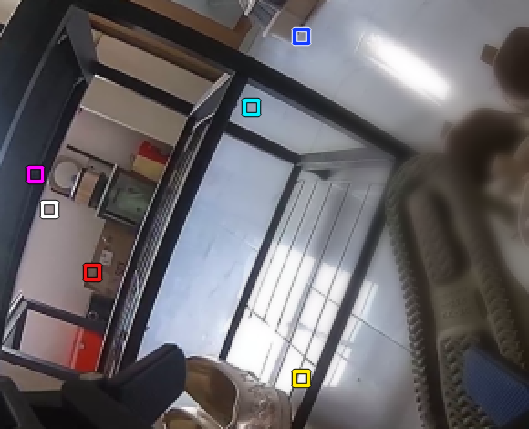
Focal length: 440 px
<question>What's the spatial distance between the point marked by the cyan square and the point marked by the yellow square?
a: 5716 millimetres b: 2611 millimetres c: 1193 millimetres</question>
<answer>c</answer>
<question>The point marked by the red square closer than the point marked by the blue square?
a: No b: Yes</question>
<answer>a</answer>
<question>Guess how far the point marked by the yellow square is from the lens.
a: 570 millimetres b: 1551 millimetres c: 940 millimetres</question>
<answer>a</answer>
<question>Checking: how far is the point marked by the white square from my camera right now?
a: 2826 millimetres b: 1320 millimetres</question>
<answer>a</answer>
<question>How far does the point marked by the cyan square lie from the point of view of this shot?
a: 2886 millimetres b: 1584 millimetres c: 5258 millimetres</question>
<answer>b</answer>
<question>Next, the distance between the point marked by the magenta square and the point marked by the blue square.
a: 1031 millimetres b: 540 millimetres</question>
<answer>a</answer>
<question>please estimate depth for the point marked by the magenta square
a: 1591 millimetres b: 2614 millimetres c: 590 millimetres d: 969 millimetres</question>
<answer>c</answer>
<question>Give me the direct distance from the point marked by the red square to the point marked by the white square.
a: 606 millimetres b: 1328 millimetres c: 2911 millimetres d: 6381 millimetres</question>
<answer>a</answer>
